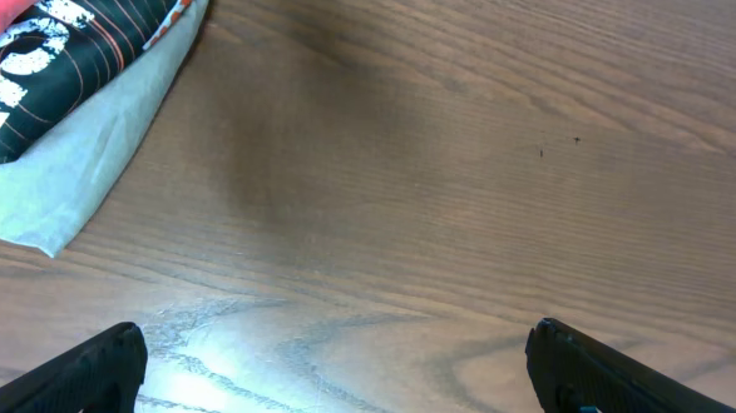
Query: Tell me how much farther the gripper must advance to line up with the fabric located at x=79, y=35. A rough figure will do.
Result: That'd be 17 cm.
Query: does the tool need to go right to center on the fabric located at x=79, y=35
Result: nope
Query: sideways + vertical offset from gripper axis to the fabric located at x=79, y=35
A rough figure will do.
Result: The gripper should go 14 cm left and 5 cm up.
